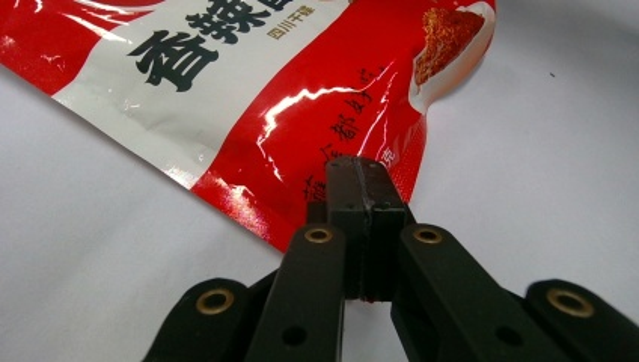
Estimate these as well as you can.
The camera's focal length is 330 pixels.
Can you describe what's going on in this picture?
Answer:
A black gripper with its jaws together reaches in from the bottom of the view, towards a shiny red and pale packet printed with Chinese characters. The packet lies on a plain white surface and shows a picture of reddish, crumbly food near its upper right.
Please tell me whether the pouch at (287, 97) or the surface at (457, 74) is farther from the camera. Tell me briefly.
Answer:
Probably the surface at (457, 74).
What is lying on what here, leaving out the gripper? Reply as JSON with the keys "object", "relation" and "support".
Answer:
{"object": "red and pale food packet", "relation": "on", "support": "white surface"}
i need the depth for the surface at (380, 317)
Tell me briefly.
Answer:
Somewhere near 10 cm.
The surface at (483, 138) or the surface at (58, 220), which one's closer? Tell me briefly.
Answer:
The surface at (58, 220), it seems.
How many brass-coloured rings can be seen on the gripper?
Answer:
There are four brass-coloured rings on the gripper.
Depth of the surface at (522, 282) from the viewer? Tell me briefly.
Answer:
Close to 12 cm.
